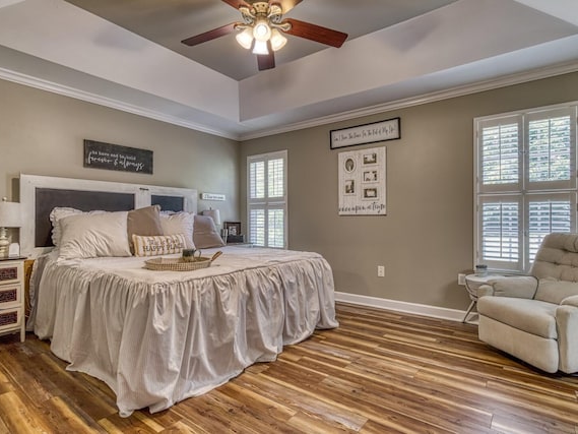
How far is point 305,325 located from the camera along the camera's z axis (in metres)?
2.96

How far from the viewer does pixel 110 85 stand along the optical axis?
3269mm

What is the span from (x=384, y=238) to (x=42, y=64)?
12.5ft

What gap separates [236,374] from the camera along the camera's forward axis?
2.24 meters

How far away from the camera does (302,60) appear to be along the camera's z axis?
385 cm

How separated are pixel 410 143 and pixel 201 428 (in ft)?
11.1

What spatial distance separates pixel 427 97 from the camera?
363cm

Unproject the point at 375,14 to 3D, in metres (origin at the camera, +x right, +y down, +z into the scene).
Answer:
(0.78, -1.82, 2.98)

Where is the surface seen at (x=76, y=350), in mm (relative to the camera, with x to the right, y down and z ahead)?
(-1456, 912, 2246)

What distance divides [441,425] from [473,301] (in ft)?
5.89

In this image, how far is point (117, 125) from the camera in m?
3.77

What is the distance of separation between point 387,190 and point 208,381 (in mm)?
2845

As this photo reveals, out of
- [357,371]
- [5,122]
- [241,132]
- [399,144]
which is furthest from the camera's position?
[241,132]

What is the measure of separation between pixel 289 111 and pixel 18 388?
3.56 m

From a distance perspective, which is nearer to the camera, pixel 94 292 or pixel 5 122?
pixel 94 292

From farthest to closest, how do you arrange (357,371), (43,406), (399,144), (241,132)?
1. (241,132)
2. (399,144)
3. (357,371)
4. (43,406)

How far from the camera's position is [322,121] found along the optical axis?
443 cm

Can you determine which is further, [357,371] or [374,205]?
[374,205]

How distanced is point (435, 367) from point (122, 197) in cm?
349

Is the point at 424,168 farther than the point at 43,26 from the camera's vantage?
Yes

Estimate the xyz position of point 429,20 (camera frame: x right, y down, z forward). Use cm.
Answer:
(126, -177, 299)

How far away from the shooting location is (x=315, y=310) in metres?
3.03

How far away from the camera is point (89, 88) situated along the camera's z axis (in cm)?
335
